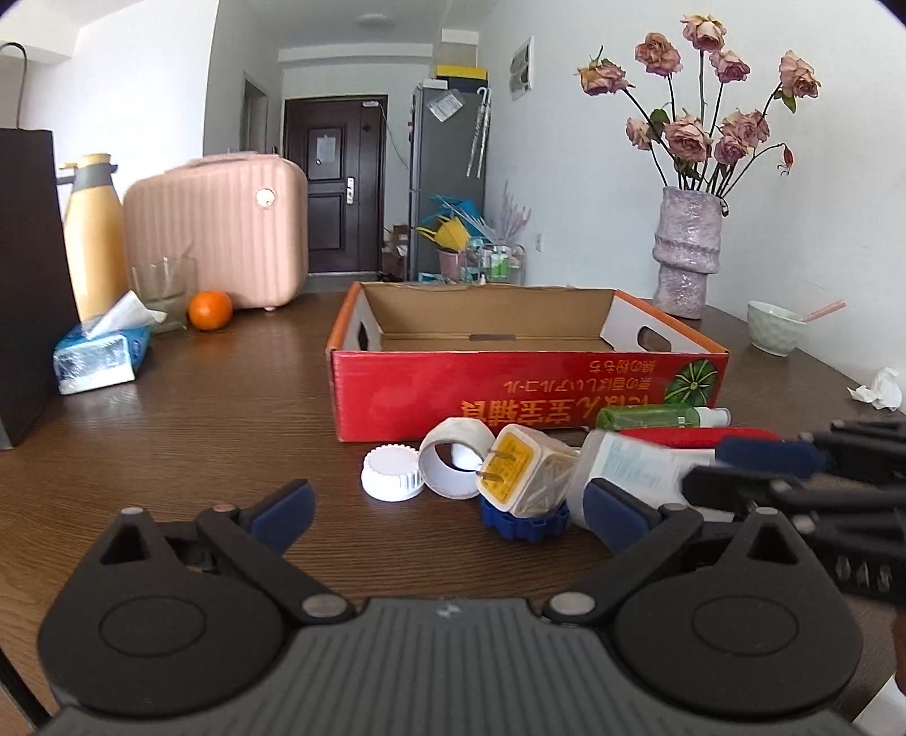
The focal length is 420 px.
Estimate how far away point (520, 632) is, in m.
0.052
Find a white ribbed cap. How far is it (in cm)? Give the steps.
Pixel: (391, 473)
Endpoints: (360, 479), (418, 468)
Size in the image = √((418 - 360)² + (479 - 468)²) = 59 px
Real size ≈ 3.6 cm
Distance from the camera = focal length · real size / size in the image = 420 · 3.6 / 59 = 25.6 cm
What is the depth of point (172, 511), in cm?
21.1
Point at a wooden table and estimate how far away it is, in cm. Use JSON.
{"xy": [187, 429], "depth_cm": 29.4}
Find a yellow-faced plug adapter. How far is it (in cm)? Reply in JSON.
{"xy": [523, 470], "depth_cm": 20.7}
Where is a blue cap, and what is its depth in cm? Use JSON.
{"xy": [526, 526], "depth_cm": 20.9}
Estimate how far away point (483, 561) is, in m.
0.203
